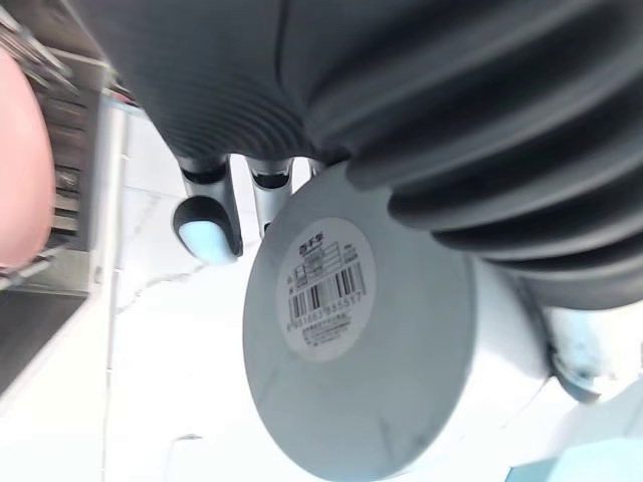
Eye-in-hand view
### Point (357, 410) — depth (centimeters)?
That's 7.8 cm.

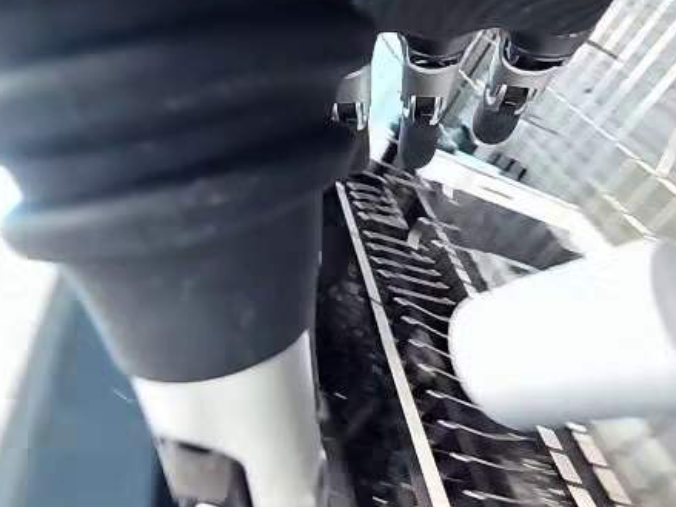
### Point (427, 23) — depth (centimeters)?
That's 7.5 cm.

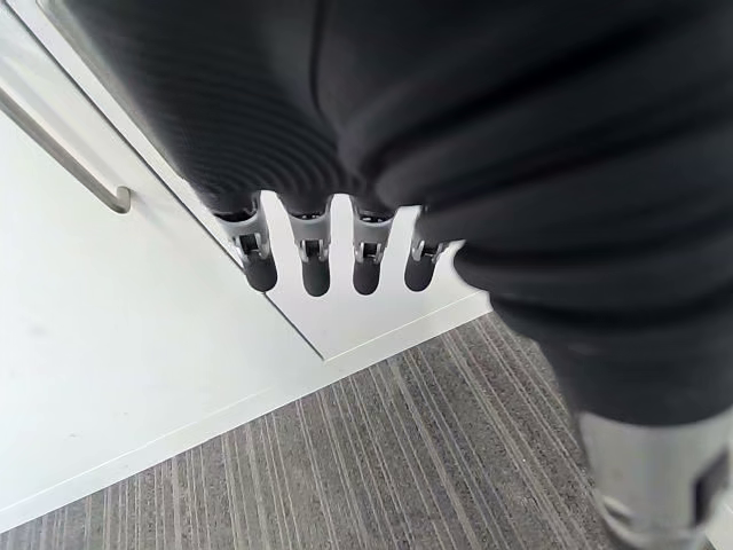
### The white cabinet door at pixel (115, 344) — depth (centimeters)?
That's 43.4 cm.

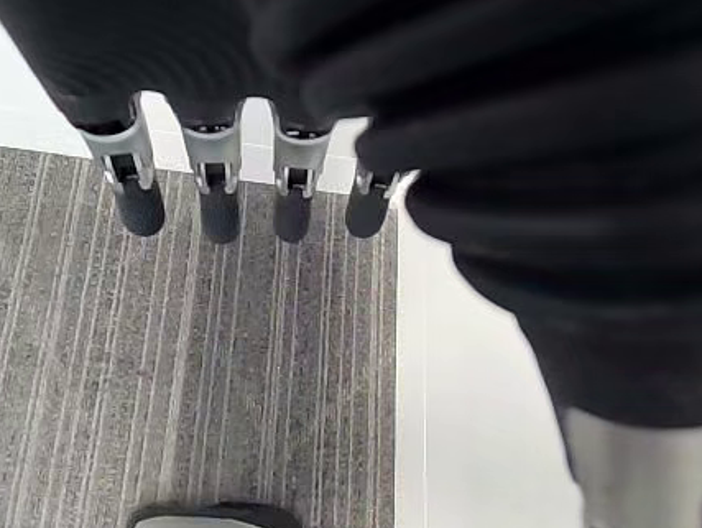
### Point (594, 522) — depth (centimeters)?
That's 9.1 cm.

